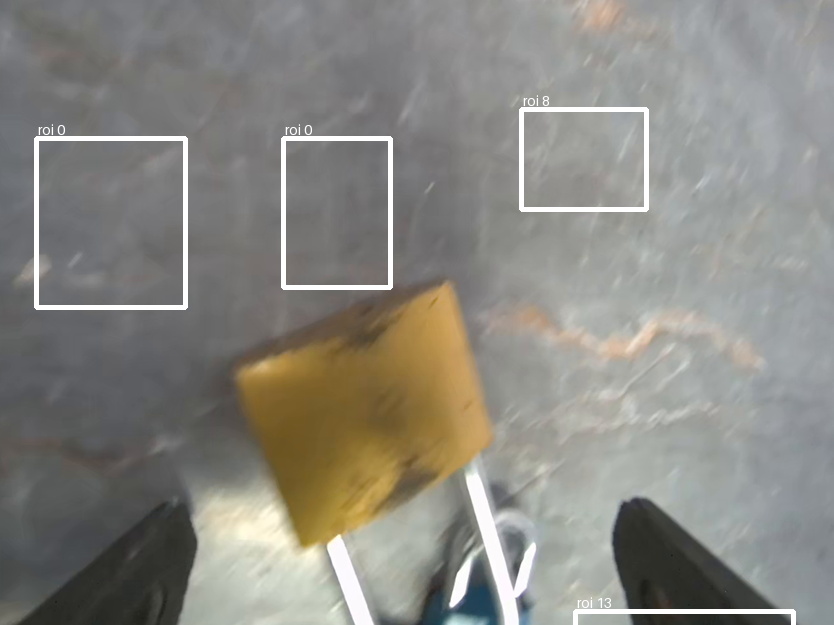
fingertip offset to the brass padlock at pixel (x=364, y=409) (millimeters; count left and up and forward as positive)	6, 17, 17
